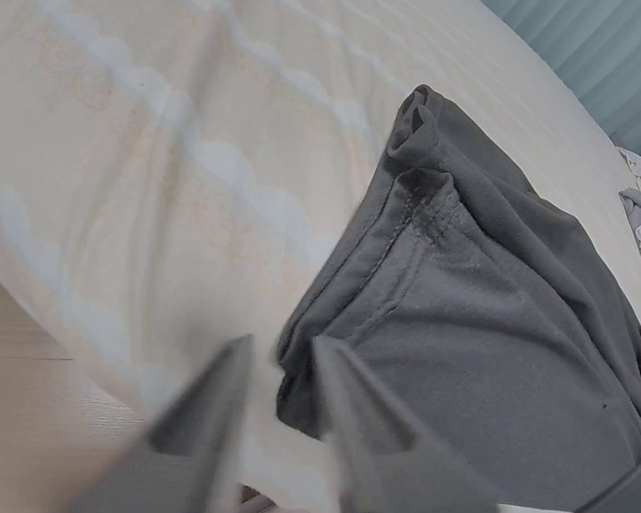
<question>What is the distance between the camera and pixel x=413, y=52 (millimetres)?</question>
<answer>I'd estimate 231 millimetres.</answer>
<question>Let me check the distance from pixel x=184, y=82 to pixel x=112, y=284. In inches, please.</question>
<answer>Around 3 inches.</answer>
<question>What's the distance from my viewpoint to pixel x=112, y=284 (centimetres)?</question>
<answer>Approximately 8 centimetres.</answer>
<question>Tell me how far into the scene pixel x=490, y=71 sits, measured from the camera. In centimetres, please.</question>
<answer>Estimated at 33 centimetres.</answer>
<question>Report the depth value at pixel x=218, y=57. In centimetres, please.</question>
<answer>It's roughly 12 centimetres from the lens.</answer>
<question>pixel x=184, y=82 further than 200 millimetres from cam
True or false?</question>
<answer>false</answer>
